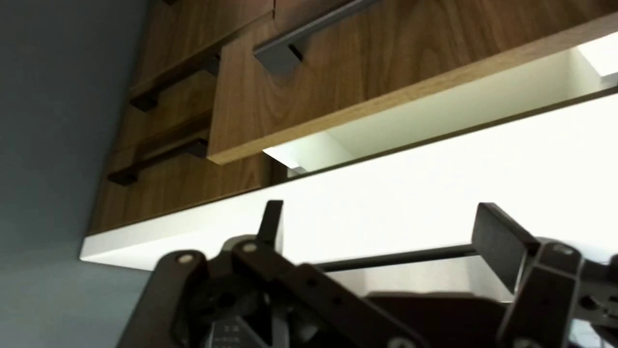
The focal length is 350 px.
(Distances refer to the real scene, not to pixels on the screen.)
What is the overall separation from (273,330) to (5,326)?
1.953 ft

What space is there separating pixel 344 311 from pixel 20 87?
0.704 metres

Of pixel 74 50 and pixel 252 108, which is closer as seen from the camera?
pixel 252 108

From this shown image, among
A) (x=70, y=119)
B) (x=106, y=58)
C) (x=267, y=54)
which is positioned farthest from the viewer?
(x=106, y=58)

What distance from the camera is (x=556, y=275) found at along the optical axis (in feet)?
0.309

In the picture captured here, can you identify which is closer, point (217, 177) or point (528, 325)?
point (528, 325)

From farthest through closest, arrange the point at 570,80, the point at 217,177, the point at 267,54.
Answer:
the point at 217,177, the point at 570,80, the point at 267,54

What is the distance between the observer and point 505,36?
0.234 metres

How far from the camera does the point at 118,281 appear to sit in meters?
0.631

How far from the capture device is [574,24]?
0.213m

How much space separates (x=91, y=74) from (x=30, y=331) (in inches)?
17.60

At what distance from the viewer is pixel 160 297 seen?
0.091m

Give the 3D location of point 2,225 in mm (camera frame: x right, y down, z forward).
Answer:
(-446, 73, 512)

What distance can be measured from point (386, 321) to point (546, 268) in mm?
55

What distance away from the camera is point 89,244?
1.948ft

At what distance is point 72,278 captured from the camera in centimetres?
57.3

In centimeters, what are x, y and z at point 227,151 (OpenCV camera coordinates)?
(-8.3, -2.3, 34.8)

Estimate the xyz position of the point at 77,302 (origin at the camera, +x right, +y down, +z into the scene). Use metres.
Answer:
(-0.378, 0.204, 0.571)

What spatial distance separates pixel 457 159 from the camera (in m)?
0.334

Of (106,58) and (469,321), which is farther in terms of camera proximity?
(106,58)

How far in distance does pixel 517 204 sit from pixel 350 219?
0.185 m

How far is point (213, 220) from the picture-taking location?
45.8cm

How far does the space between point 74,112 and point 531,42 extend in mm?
694
